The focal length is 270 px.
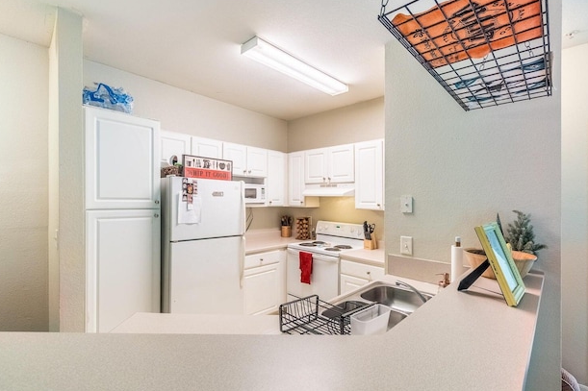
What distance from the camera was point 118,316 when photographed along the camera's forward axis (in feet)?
6.85

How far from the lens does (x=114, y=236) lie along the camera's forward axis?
2.07 metres

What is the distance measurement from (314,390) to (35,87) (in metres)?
2.91

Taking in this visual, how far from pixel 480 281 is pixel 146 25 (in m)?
2.53

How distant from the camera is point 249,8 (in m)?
1.72

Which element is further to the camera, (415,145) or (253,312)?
(253,312)

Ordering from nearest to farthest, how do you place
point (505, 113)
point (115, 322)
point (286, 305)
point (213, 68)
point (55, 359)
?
point (55, 359)
point (286, 305)
point (505, 113)
point (115, 322)
point (213, 68)

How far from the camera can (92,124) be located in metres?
1.98

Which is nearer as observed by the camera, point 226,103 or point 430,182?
point 430,182

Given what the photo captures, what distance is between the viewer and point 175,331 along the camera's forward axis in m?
1.08

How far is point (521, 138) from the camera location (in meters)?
1.44

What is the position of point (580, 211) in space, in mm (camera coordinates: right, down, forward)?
(2113, 120, 2014)

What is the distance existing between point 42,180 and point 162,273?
3.92ft

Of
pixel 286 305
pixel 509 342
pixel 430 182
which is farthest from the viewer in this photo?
pixel 430 182

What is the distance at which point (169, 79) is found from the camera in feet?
9.21

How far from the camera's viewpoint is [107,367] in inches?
19.9

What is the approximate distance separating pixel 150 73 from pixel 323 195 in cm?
225

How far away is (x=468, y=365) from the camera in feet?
1.83

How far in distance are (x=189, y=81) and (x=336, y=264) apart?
2.46 metres

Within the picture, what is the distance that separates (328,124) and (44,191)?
3.10m

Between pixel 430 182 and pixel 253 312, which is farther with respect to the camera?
pixel 253 312

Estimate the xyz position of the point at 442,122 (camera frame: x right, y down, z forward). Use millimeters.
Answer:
(926, -458, 1700)

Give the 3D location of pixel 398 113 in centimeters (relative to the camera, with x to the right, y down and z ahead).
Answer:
(73, -57, 189)
